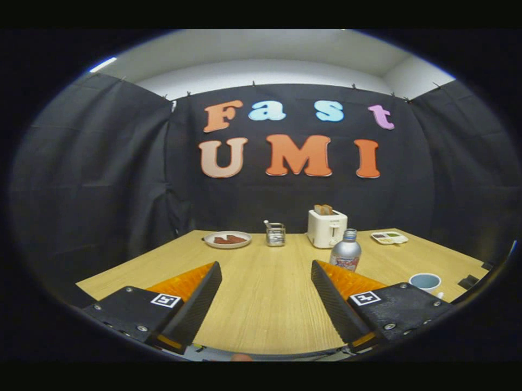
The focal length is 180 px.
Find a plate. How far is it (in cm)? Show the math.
Pixel: (209, 238)
Edges: (203, 240), (250, 240)
Span in pixels = 250 - 203 = 47 px
Physical span ≈ 20.6 cm
Depth = focal length × physical span / span in pixels = 180 × 20.6 / 47 = 78.9 cm
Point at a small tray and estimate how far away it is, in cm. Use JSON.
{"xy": [385, 237], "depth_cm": 65.6}
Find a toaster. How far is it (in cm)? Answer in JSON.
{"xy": [327, 227], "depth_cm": 60.8}
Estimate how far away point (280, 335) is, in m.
0.226
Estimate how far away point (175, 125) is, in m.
1.071
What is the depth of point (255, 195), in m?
1.014
